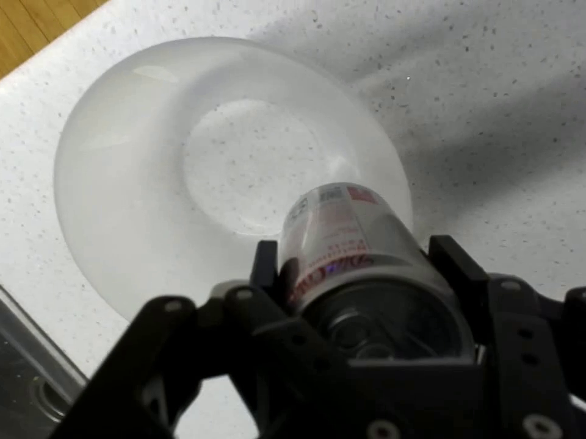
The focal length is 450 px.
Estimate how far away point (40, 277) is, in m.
0.387
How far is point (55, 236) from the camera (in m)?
0.367
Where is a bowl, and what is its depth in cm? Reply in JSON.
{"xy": [134, 183], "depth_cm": 28.7}
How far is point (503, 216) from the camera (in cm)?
31.5
